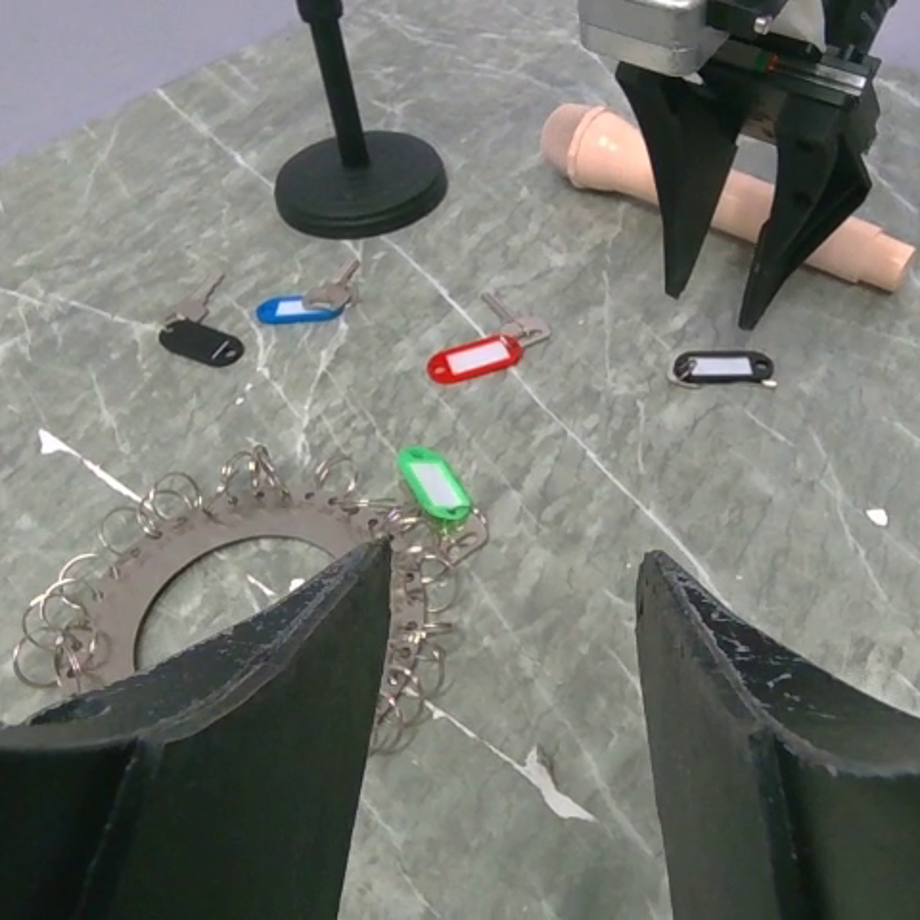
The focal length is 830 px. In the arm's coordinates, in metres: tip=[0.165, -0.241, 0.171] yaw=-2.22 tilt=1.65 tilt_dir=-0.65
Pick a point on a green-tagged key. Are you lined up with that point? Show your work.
Green-tagged key: pixel (434, 482)
Where the gripper would land if lowered straight down: (547, 863)
Error right in the image ~ -0.051 m
Error up in the image ~ 0.156 m
Image right, in the arm's axes = (cos(yaw), sin(yaw)) = (cos(-2.22), sin(-2.22)) = (-0.605, -0.797)
Image up, in the arm's axes = (-sin(yaw), cos(yaw)) = (0.797, -0.605)
Move = error right * image right + error up * image up = -0.051 * (-0.605, -0.797) + 0.156 * (0.797, -0.605) = (0.155, -0.054) m
New position = tip + move = (0.165, -0.241) + (0.155, -0.054) = (0.320, -0.295) m
Distance to move = sqrt(0.155**2 + (-0.054)**2) = 0.164 m
Lined up (within 0.02 m)? 0.164 >= 0.02, so no
